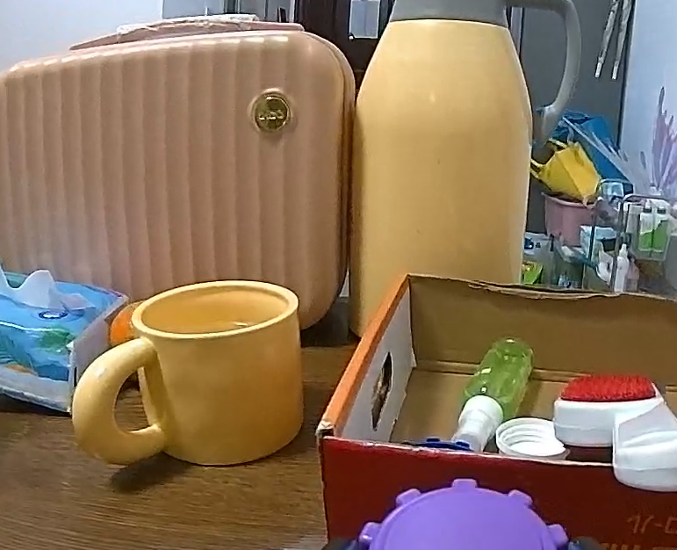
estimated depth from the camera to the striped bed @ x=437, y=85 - not found
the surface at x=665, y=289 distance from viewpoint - 1.9m
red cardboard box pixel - x=643, y=526
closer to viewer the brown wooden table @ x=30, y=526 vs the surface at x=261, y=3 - the brown wooden table @ x=30, y=526
